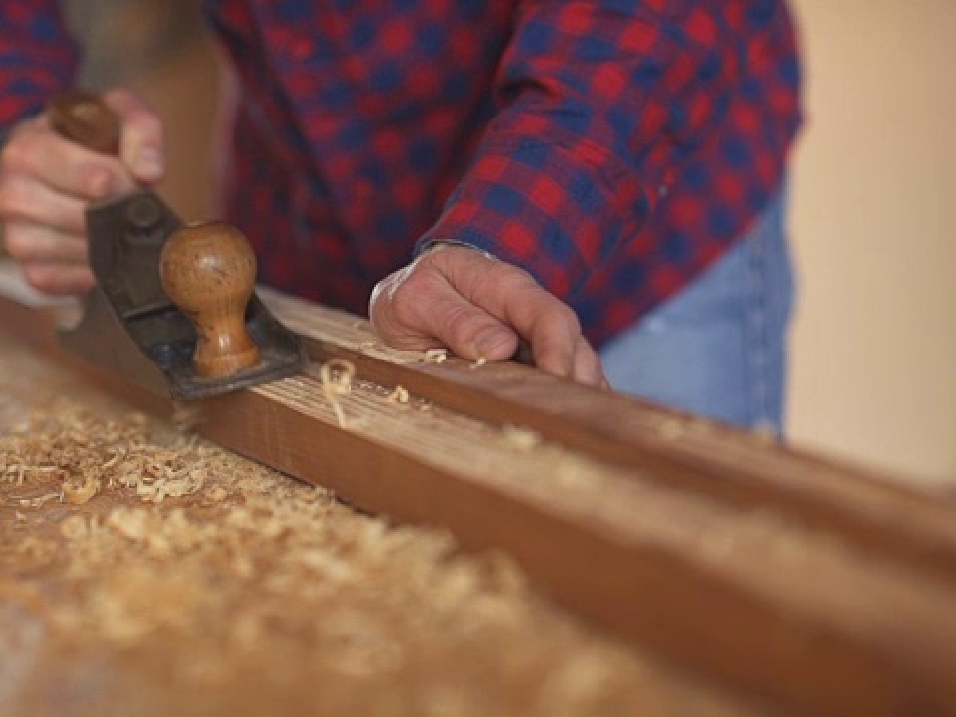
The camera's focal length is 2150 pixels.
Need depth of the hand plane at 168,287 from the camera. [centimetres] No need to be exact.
129
